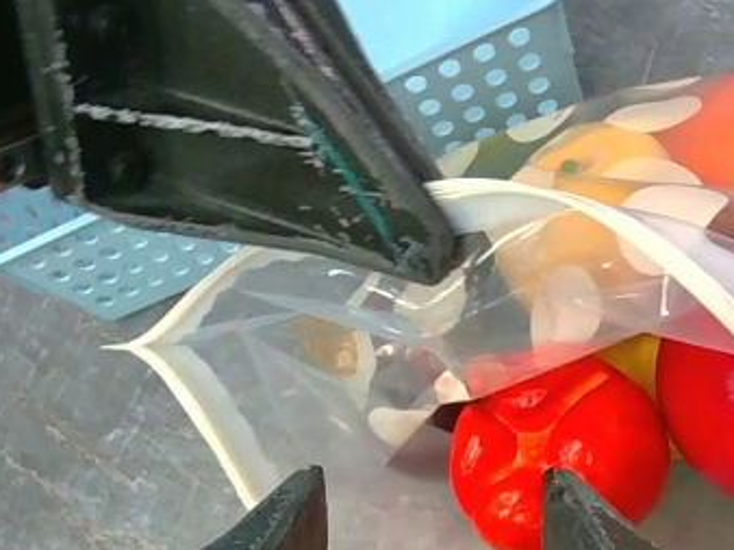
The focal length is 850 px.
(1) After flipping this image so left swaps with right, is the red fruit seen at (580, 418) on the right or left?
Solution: left
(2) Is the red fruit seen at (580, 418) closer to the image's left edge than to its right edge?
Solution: no
